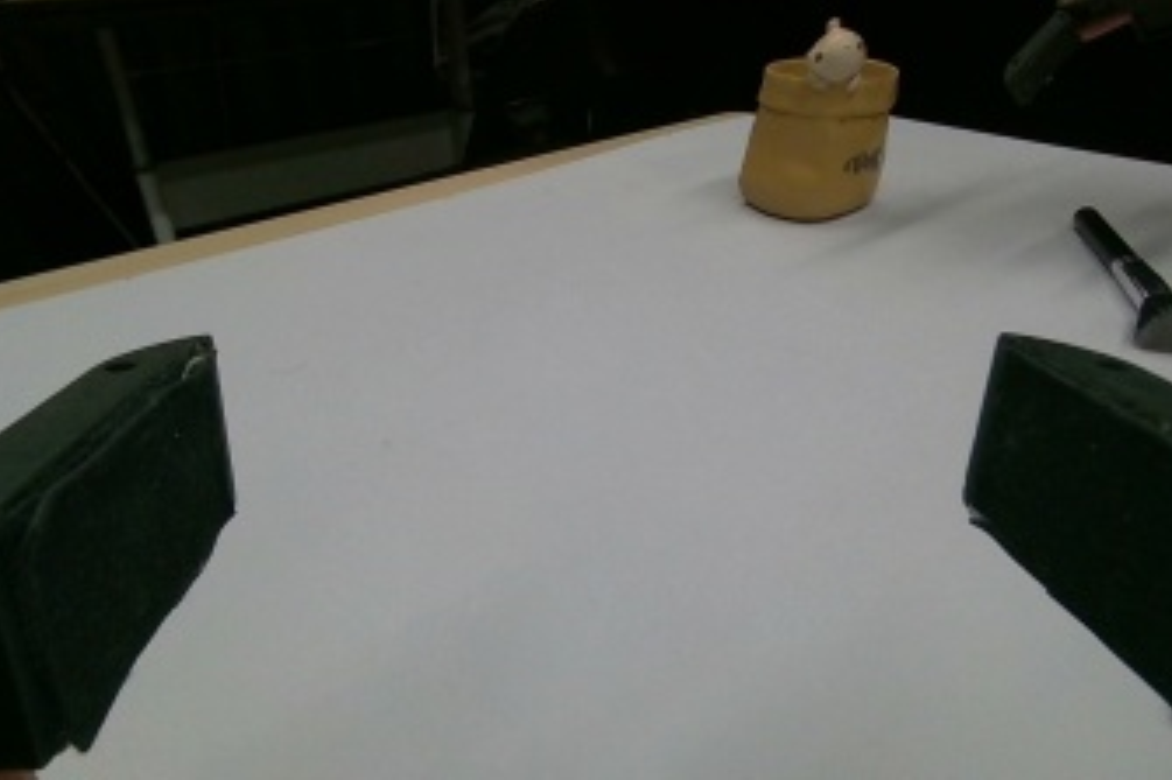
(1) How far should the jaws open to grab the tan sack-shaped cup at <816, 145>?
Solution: 74 millimetres
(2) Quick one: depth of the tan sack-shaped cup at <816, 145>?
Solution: 421 millimetres
